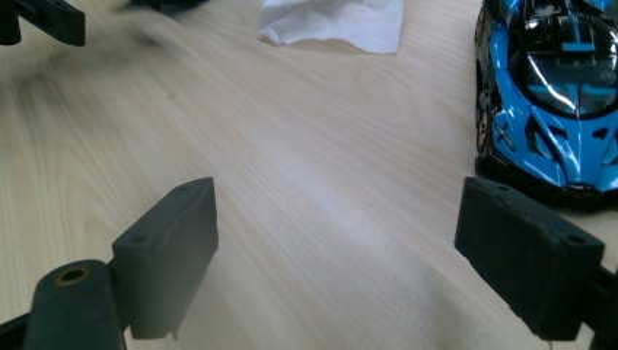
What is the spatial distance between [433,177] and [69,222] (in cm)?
19.5

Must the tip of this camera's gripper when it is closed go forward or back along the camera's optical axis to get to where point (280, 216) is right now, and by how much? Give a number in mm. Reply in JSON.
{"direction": "forward", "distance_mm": 41}

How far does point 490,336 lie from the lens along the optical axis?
0.362ft

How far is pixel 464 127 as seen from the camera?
16.5cm

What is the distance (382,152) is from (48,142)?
0.23 metres

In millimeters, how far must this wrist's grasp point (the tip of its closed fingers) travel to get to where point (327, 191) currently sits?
44

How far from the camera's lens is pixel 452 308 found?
0.12 metres

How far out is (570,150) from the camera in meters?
0.12

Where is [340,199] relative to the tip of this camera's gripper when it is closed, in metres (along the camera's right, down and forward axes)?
(0.006, 0.005, 0.040)

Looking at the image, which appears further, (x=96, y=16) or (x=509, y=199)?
(x=96, y=16)

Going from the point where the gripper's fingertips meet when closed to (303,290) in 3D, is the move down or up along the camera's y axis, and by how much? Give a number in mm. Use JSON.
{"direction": "down", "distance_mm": 41}

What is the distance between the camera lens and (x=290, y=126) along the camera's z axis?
0.19 meters

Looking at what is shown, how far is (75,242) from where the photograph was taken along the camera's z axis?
0.17m

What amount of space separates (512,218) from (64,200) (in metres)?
0.22

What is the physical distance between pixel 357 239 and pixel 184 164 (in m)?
0.11

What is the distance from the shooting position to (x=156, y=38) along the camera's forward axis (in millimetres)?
281

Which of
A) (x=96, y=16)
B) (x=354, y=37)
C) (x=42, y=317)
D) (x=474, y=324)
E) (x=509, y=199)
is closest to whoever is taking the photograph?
(x=42, y=317)

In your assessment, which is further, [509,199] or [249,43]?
[249,43]

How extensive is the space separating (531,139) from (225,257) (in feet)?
0.46

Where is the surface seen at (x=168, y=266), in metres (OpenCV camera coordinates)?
(-0.029, 0.019, 0.065)

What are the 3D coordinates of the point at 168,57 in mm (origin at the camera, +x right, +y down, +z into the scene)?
(-115, -96, 258)

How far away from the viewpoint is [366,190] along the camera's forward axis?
15.3 centimetres

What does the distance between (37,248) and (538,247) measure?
0.22 meters

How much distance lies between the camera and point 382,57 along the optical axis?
210 mm

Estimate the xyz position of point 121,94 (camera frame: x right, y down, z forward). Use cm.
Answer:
(-14.2, -6.1, 24.0)

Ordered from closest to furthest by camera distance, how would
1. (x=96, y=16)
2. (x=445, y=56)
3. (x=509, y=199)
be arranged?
(x=509, y=199) < (x=445, y=56) < (x=96, y=16)

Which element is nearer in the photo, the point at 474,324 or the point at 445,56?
the point at 474,324
